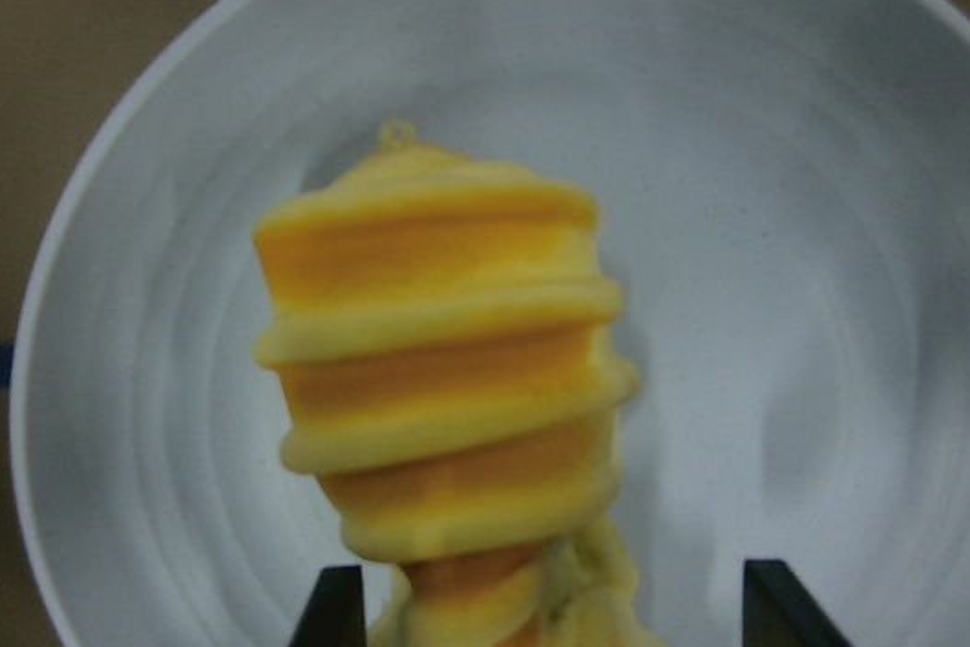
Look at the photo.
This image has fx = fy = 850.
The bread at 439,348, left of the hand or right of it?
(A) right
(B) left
(B)
